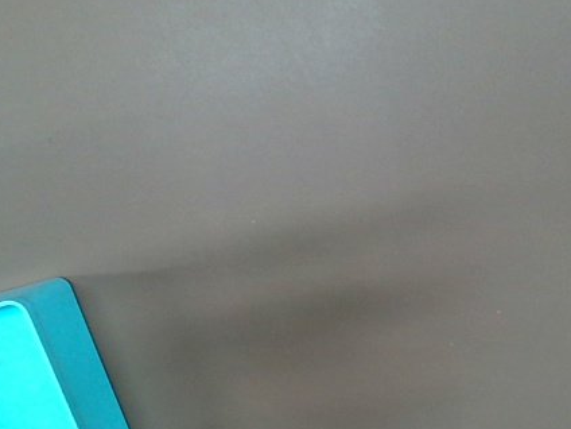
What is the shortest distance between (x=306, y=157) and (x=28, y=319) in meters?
0.29

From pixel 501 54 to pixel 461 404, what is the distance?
13.88 inches

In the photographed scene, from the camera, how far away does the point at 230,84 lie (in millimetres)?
489

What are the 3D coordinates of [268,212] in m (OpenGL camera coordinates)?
(-0.016, 0.001, -0.509)

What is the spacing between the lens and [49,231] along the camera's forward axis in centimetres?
51.7

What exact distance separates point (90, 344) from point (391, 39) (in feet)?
1.37

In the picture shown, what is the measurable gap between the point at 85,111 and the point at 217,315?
9.11 inches

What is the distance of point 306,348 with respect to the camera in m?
0.53

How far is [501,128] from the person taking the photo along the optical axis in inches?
19.31

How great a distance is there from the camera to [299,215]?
50.9 centimetres

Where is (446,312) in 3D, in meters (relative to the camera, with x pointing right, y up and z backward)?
(0.165, -0.100, -0.523)

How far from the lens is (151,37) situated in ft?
1.59

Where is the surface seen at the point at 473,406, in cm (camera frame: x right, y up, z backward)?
(20.3, -20.7, -54.2)

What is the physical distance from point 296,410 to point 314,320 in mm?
106

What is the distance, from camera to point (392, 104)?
1.604 ft

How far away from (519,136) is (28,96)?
45.7cm

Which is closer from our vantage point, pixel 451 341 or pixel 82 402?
pixel 82 402

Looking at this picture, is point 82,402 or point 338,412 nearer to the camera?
point 82,402

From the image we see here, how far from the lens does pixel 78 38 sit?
48.5 centimetres

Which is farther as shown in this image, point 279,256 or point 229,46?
point 279,256

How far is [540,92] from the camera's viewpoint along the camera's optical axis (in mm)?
484
